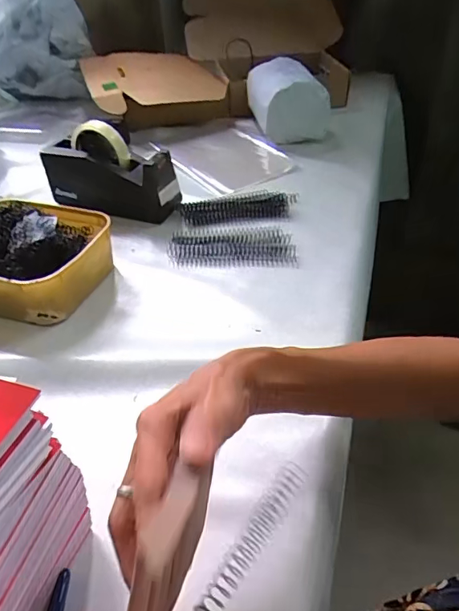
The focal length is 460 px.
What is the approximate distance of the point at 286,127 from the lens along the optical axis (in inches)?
38.14

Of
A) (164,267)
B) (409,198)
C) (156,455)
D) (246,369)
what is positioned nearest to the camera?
(156,455)

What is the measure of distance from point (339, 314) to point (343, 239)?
169 mm

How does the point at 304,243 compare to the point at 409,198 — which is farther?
the point at 409,198

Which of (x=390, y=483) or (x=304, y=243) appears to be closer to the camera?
(x=304, y=243)

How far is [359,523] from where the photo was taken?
54.06 inches

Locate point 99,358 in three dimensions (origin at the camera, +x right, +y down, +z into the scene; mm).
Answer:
(-138, 56, 494)

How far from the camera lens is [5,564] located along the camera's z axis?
27.3cm

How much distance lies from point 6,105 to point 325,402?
113.3cm

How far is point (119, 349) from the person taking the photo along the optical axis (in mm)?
500

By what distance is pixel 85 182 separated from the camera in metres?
0.70

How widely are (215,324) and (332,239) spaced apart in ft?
0.78

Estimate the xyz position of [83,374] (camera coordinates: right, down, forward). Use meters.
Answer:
(-0.148, 0.071, 0.472)

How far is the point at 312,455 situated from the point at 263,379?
106 mm

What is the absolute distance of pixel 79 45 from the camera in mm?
1145

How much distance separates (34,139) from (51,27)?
35.8cm

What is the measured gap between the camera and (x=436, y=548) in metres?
1.35

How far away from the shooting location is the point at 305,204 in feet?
2.39

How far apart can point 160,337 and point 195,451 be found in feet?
0.97

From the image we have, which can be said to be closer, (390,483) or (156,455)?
(156,455)

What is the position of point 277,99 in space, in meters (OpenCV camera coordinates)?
(0.091, -0.392, 0.885)

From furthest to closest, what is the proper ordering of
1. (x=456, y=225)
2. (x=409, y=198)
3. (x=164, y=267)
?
(x=409, y=198) > (x=456, y=225) > (x=164, y=267)

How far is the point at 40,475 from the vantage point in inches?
11.42
